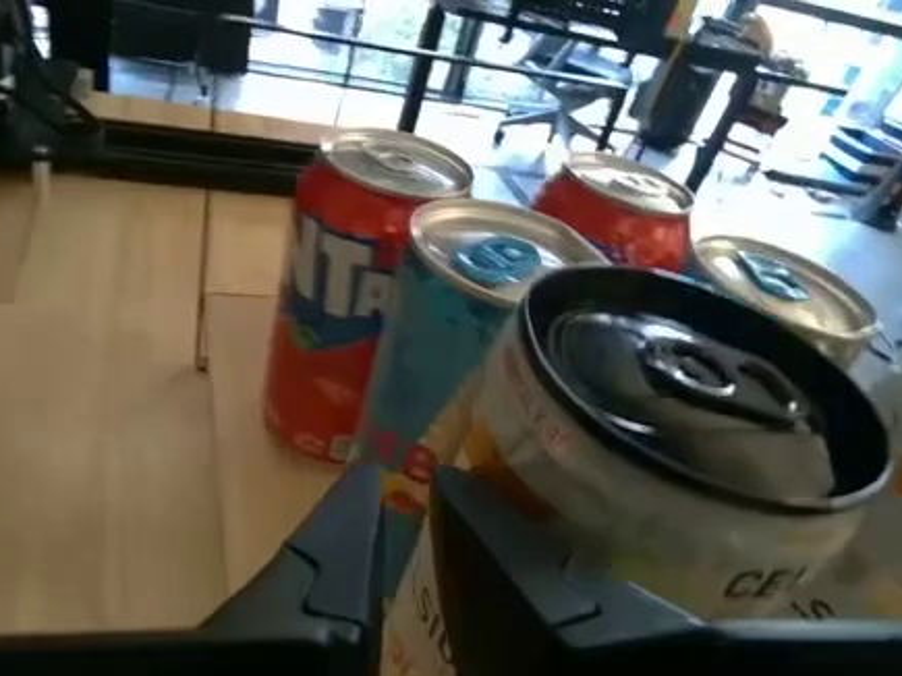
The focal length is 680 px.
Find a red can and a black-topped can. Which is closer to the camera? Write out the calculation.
Red can: pixel (380, 169), depth ~ 22.1 cm
Black-topped can: pixel (674, 434), depth ~ 9.1 cm
Depths: 9.1 < 22.1
Closer to the camera: black-topped can
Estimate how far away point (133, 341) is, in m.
0.385
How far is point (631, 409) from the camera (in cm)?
9.3
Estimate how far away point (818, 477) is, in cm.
9.0
